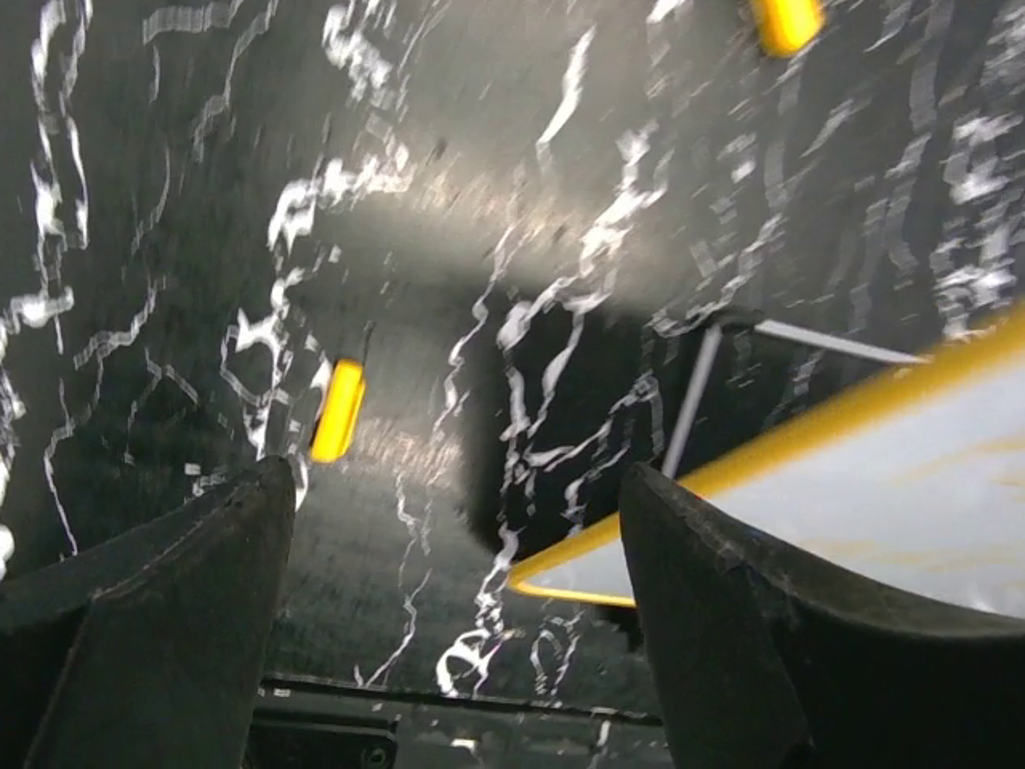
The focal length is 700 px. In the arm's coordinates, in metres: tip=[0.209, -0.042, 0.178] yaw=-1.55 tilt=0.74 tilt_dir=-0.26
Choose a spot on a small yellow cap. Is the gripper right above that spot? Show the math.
Small yellow cap: pixel (333, 436)
Going straight down, the gripper lands at: (368, 370)
Error right in the image ≈ -0.017 m
Error up in the image ≈ -0.027 m
Image right, in the arm's axes = (cos(yaw), sin(yaw)) = (cos(-1.55), sin(-1.55)) = (0.021, -1.000)
Image up, in the arm's axes = (-sin(yaw), cos(yaw)) = (1.000, 0.021)
Move = error right · image right + error up · image up = -0.017 · (0.021, -1.000) + (-0.027) · (1.000, 0.021) = (-0.027, 0.016) m
Goal = tip + move = (0.209, -0.042) + (-0.027, 0.016) = (0.182, -0.026) m
Distance to move = √((-0.027)² + 0.016²) = 0.031 m
Lined up (within 0.02 m)? 0.031 ≥ 0.02, so no
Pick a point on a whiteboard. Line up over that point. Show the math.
Whiteboard: pixel (960, 481)
Going straight down, the gripper lands at: (368, 370)
Error right in the image ≈ 0.121 m
Error up in the image ≈ -0.007 m
Image right, in the arm's axes = (cos(yaw), sin(yaw)) = (cos(-1.55), sin(-1.55)) = (0.021, -1.000)
Image up, in the arm's axes = (-sin(yaw), cos(yaw)) = (1.000, 0.021)
Move = error right · image right + error up · image up = 0.121 · (0.021, -1.000) + (-0.007) · (1.000, 0.021) = (-0.004, -0.121) m
Goal = tip + move = (0.209, -0.042) + (-0.004, -0.121) = (0.205, -0.163) m
Distance to move = √((-0.004)² + (-0.121)²) = 0.121 m
Lined up already (within 0.02 m)? 0.121 ≥ 0.02, so no
